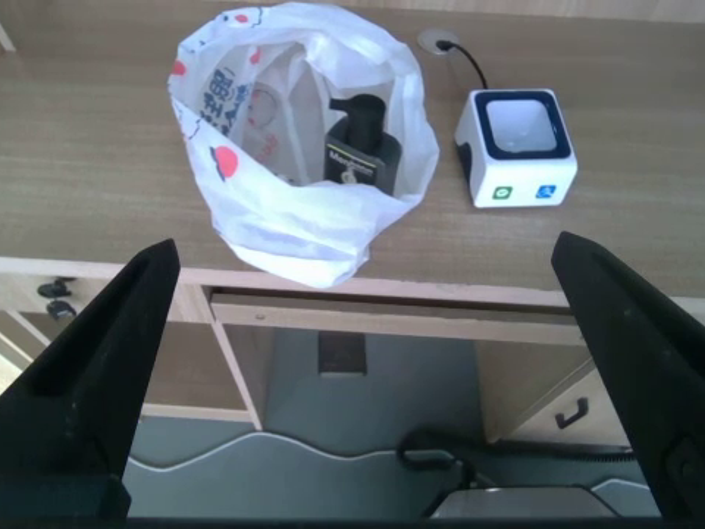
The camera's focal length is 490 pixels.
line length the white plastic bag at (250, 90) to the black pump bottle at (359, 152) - 0.211 m
